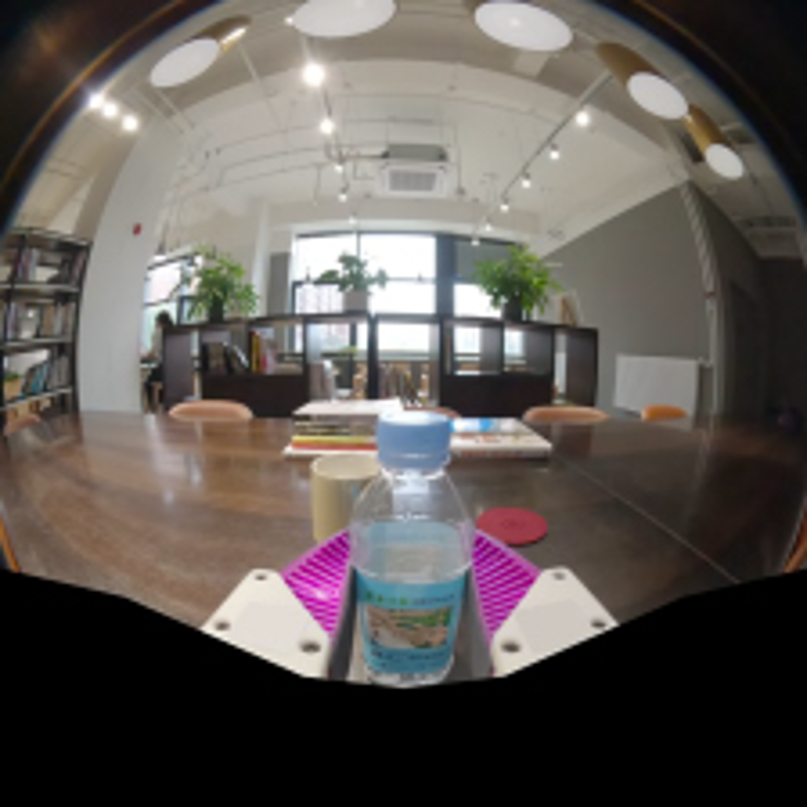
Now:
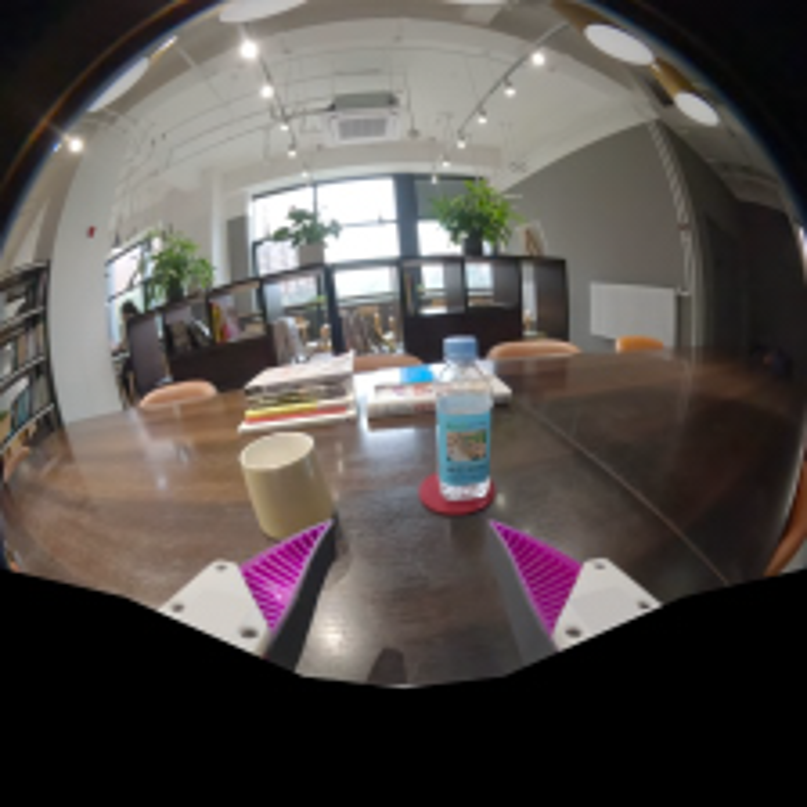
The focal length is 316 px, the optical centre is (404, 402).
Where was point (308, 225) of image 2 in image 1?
[354, 271]
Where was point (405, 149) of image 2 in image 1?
[450, 208]
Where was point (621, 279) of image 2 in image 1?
[648, 351]
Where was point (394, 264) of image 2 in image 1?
[436, 322]
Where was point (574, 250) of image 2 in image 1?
[606, 320]
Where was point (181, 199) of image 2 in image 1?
[228, 224]
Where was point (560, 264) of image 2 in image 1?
[592, 335]
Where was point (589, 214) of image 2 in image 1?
[621, 285]
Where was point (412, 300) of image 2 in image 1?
[450, 359]
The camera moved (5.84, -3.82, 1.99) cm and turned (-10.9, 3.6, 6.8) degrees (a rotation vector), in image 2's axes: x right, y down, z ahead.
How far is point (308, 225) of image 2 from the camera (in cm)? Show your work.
Match in image 1: (354, 271)
Lens distortion: too large to triangulate
Estimated depth ≈ 167.4 cm
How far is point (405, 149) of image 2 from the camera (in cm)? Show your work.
Match in image 1: (450, 208)
Lens distortion: too large to triangulate
Estimated depth ≈ 473.4 cm
